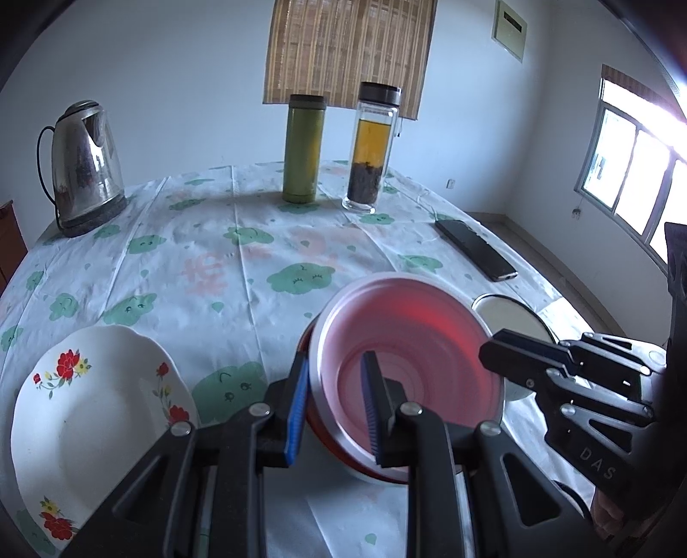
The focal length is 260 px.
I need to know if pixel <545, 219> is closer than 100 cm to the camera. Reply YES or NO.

NO.

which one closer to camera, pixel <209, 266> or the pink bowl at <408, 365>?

The pink bowl at <408, 365> is in front.

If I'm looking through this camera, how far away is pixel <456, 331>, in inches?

The camera is 6.3 in from pixel <456, 331>.

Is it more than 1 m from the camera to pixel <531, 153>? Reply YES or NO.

YES.

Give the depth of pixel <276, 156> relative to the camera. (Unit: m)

The depth is 1.539 m.

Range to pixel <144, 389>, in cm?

13.1 cm.

